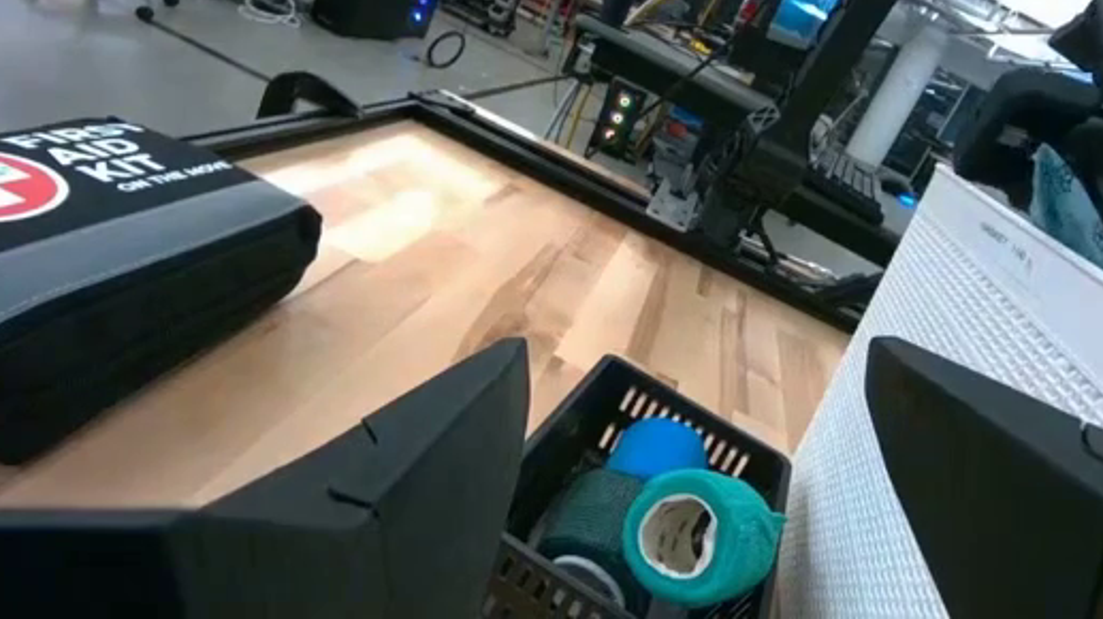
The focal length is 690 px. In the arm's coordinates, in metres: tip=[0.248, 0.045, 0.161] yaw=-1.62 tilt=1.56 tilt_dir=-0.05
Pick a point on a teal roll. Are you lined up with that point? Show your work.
Teal roll: at (696, 534)
Spot straight below the gripper: below the picture
Gap right in the picture ~ 0.068 m
Gap up in the picture ~ 0.115 m
Picture right, in the arm's axes = (cos(yaw), sin(yaw)) = (cos(-1.62), sin(-1.62)) = (-0.049, -0.999)
Picture up, in the arm's axes = (-sin(yaw), cos(yaw)) = (0.999, -0.049)
Move = gap right * picture right + gap up * picture up = 0.068 * (-0.049, -0.999) + 0.115 * (0.999, -0.049) = (0.112, -0.074) m
Target = tip + move = (0.248, 0.045) + (0.112, -0.074) = (0.360, -0.029) m
Distance to move = sqrt(0.112**2 + (-0.074)**2) = 0.134 m
Lined up (within 0.02 m)? 0.134 >= 0.02, so no
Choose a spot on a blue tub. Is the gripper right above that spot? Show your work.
Blue tub: at (658, 445)
Spot straight below the gripper: below the picture
Gap right in the picture ~ 0.059 m
Gap up in the picture ~ 0.182 m
Picture right, in the arm's axes = (cos(yaw), sin(yaw)) = (cos(-1.62), sin(-1.62)) = (-0.049, -0.999)
Picture up, in the arm's axes = (-sin(yaw), cos(yaw)) = (0.999, -0.049)
Move = gap right * picture right + gap up * picture up = 0.059 * (-0.049, -0.999) + 0.182 * (0.999, -0.049) = (0.179, -0.068) m
Target = tip + move = (0.248, 0.045) + (0.179, -0.068) = (0.427, -0.023) m
Distance to move = sqrt(0.179**2 + (-0.068)**2) = 0.191 m
Lined up (within 0.02 m)? 0.191 >= 0.02, so no
